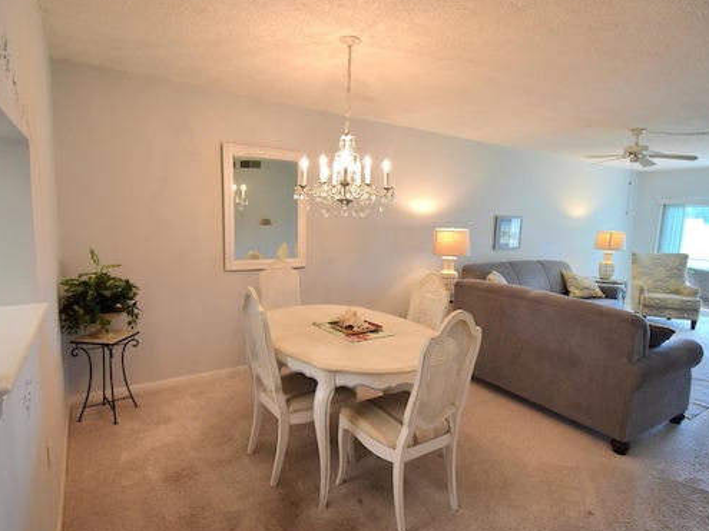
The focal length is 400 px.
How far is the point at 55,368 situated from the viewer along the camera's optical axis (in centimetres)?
207

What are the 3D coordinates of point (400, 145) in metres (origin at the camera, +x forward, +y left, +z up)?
(4.30, -0.49, 1.28)

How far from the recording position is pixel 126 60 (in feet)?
8.62

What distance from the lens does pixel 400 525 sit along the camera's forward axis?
5.78 ft

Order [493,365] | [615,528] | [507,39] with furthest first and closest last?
1. [493,365]
2. [507,39]
3. [615,528]

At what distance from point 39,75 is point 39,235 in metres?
0.92

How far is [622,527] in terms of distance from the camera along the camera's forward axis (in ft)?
6.13

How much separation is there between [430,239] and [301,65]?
2.58 metres

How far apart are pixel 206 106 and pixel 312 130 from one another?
94 centimetres

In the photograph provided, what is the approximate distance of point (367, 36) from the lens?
220 cm

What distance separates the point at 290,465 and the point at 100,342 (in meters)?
1.43

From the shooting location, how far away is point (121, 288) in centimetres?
260

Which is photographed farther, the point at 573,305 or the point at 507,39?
the point at 573,305

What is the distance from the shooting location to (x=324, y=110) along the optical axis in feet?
12.2

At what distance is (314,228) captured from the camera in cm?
378

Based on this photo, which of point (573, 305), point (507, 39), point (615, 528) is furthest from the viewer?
point (573, 305)

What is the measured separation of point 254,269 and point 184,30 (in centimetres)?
184

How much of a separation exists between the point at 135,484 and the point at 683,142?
600 cm

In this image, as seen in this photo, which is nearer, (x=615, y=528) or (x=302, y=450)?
(x=615, y=528)

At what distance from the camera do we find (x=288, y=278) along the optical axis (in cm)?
320

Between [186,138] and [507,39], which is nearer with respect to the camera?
[507,39]

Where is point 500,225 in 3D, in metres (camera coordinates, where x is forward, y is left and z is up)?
(5.34, -1.93, 0.53)

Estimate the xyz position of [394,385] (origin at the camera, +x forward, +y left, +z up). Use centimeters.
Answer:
(187, -19, -56)
